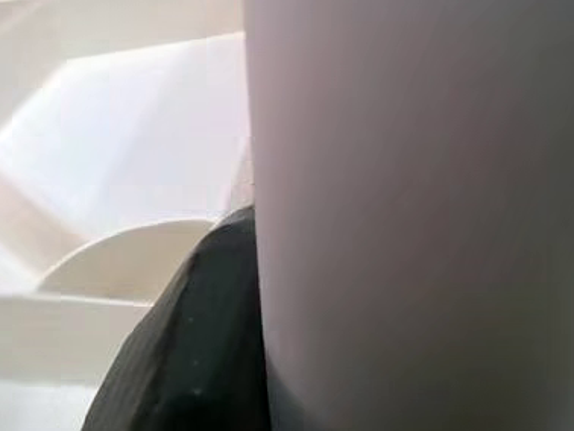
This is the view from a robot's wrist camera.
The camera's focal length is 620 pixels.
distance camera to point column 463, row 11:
4 cm
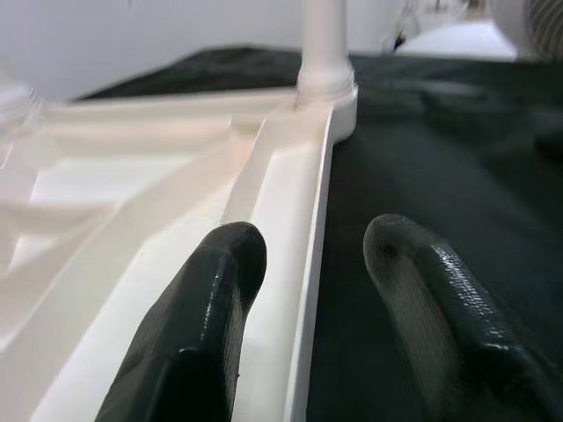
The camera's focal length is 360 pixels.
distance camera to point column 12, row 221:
23 cm
